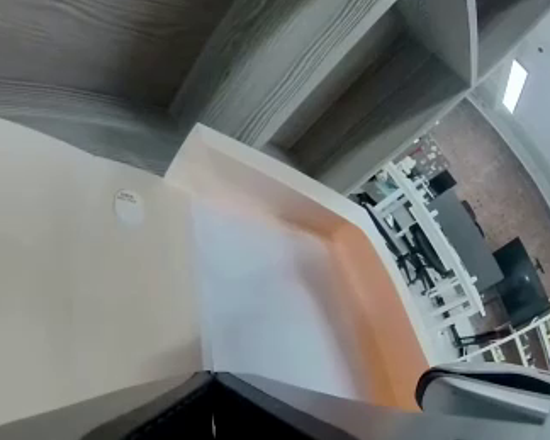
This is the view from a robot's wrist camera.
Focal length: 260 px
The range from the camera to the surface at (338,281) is 0.27 metres.
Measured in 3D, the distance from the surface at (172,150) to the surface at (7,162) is 0.14 metres.
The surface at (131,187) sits 0.16 metres from the camera.
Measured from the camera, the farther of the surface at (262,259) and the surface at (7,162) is the surface at (262,259).
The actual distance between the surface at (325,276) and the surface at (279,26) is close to 0.23 metres.
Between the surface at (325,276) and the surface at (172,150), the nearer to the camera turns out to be the surface at (172,150).
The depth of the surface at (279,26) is 0.18 metres.
